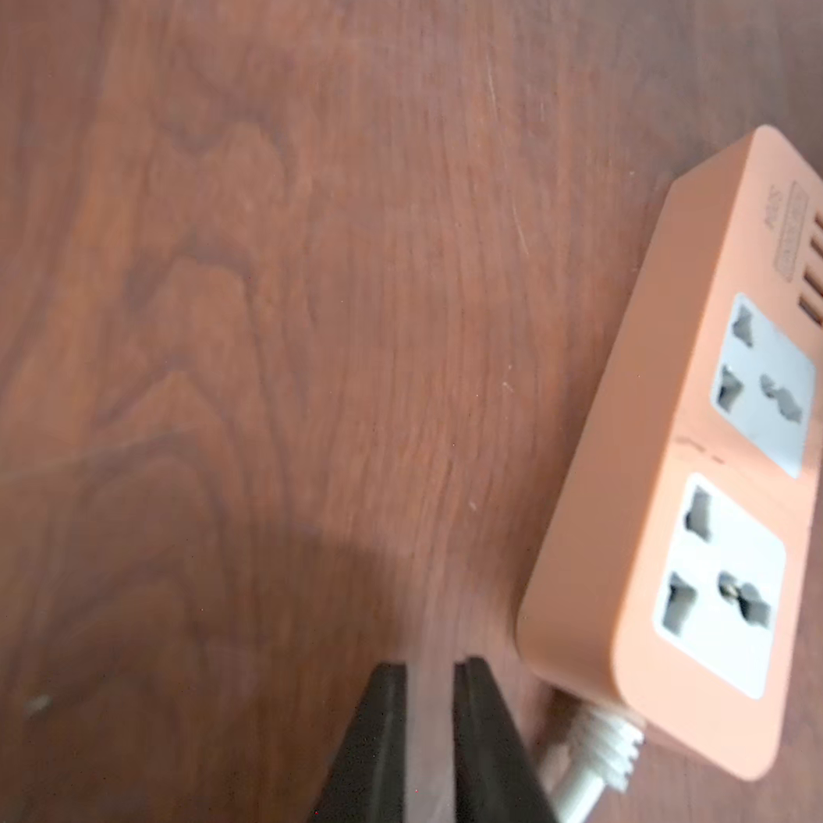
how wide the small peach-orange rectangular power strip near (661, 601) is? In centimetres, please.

The physical width of the small peach-orange rectangular power strip near (661, 601) comes out to 5.8 cm.

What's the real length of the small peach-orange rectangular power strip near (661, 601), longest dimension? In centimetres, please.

End to end, the small peach-orange rectangular power strip near (661, 601) spans about 14.3 cm.

